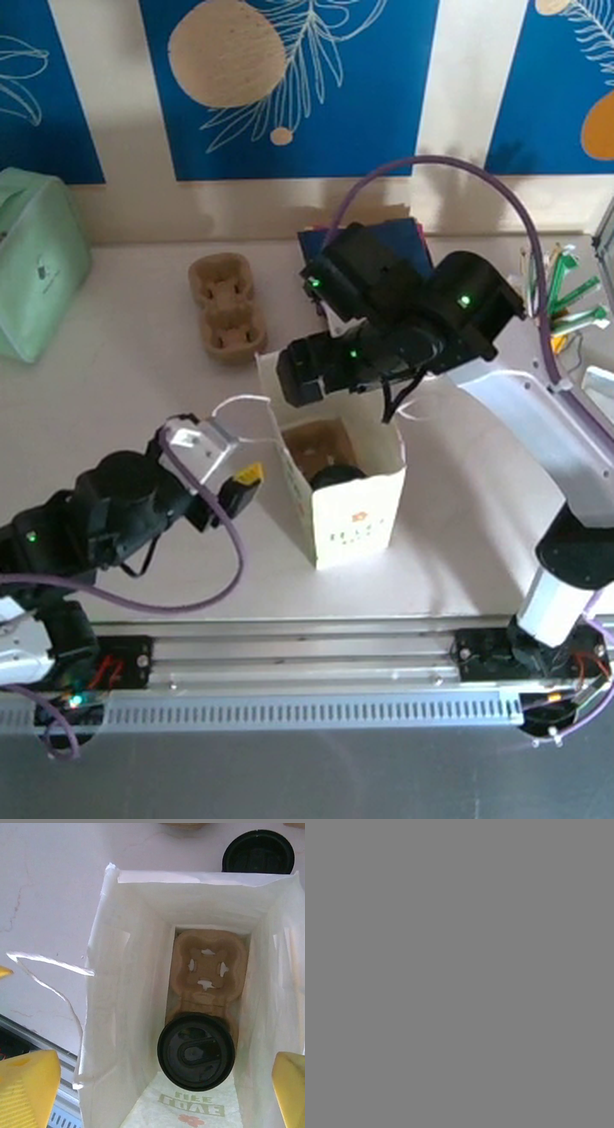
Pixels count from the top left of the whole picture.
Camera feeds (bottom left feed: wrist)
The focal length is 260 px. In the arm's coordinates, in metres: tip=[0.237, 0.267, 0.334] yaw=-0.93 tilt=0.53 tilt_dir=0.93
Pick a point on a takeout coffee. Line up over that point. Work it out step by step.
Takeout coffee: at (196, 1051)
Where the gripper would land: (198, 1003)
Gap right in the image ≈ 0.002 m
Gap up in the image ≈ -0.046 m
Image right, in the arm's axes = (cos(yaw), sin(yaw)) = (cos(-0.93), sin(-0.93)) = (0.598, -0.802)
Image up, in the arm's axes = (-sin(yaw), cos(yaw)) = (0.802, 0.598)
Move = gap right × image right + gap up × image up = 0.002 × (0.598, -0.802) + (-0.046) × (0.802, 0.598) = (-0.036, -0.029) m
New position = tip + move = (0.237, 0.267) + (-0.036, -0.029) = (0.201, 0.238) m
Length of the move = √((-0.036)² + (-0.029)²) = 0.046 m
Lined up to begin with (within 0.02 m)? 0.046 ≥ 0.02, so no
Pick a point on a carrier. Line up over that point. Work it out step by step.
Carrier: at (209, 965)
Where the gripper would land: (198, 1003)
Gap right in the image ≈ 0.017 m
Gap up in the image ≈ 0.056 m
Image right, in the arm's axes = (cos(yaw), sin(yaw)) = (cos(-0.93), sin(-0.93)) = (0.598, -0.802)
Image up, in the arm's axes = (-sin(yaw), cos(yaw)) = (0.802, 0.598)
Move = gap right × image right + gap up × image up = 0.017 × (0.598, -0.802) + 0.056 × (0.802, 0.598) = (0.055, 0.020) m
New position = tip + move = (0.237, 0.267) + (0.055, 0.020) = (0.292, 0.287) m
Length of the move = √(0.055² + 0.020²) = 0.059 m
Lined up to begin with (within 0.02 m)? 0.059 ≥ 0.02, so no
